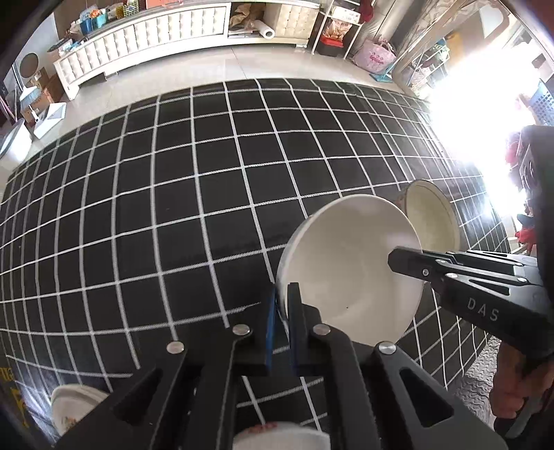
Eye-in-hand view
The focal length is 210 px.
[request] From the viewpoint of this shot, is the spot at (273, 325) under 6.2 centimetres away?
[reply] no
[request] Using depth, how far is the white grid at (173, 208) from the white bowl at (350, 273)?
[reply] 17.4 centimetres
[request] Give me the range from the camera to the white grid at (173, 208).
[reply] 19.1 centimetres
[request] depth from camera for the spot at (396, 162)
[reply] 27.9 centimetres
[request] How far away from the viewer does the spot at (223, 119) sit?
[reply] 23.6 centimetres
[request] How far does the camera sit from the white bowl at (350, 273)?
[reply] 15.8 centimetres
